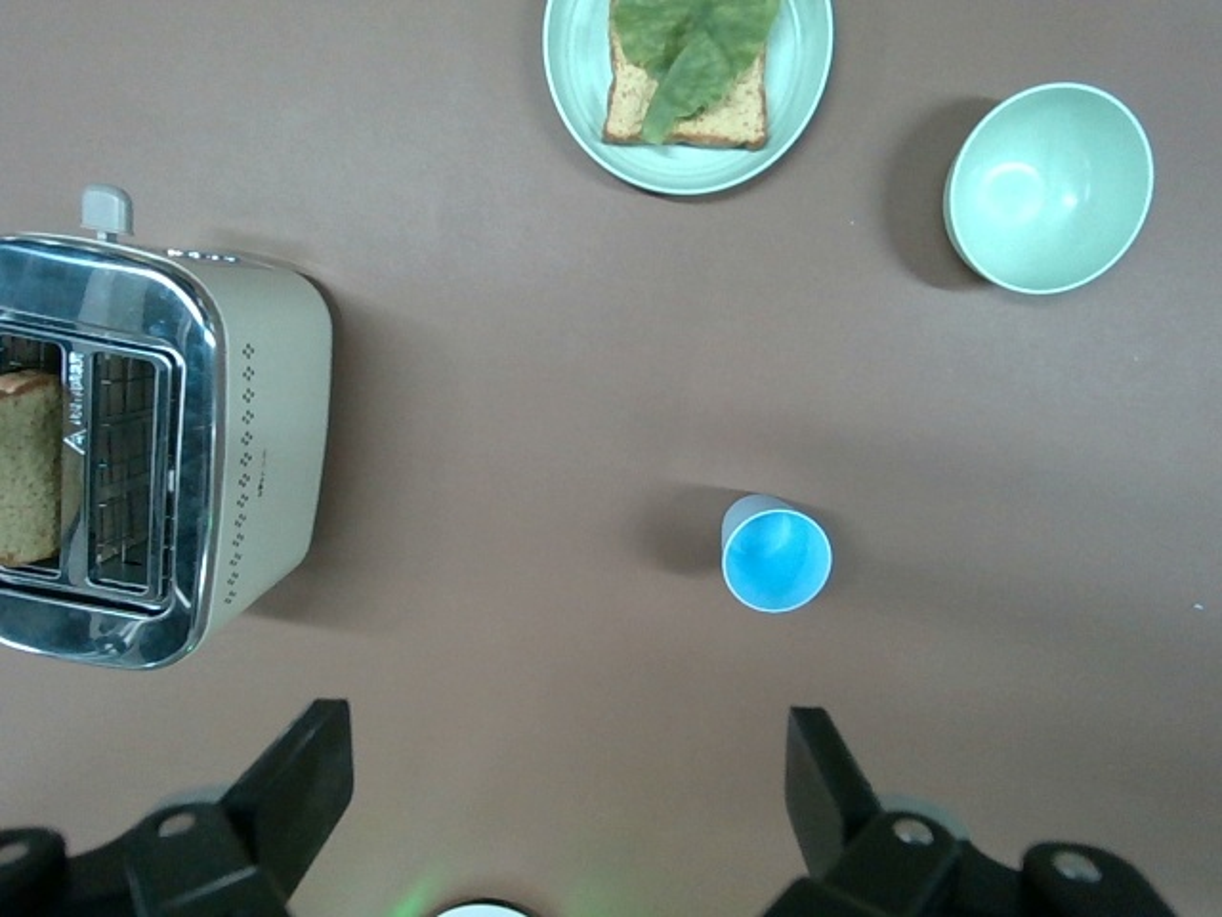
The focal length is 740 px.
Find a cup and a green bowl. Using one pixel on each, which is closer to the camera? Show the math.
Cup: at (774, 549), depth: about 59.0 cm
Green bowl: at (1051, 186), depth: about 53.1 cm
Compare the depths: 53.1 < 59.0
Closer: green bowl
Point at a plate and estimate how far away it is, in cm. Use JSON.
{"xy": [673, 167], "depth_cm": 53.8}
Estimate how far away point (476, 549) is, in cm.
61.5
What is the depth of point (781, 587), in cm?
55.3
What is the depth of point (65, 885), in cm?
10.1
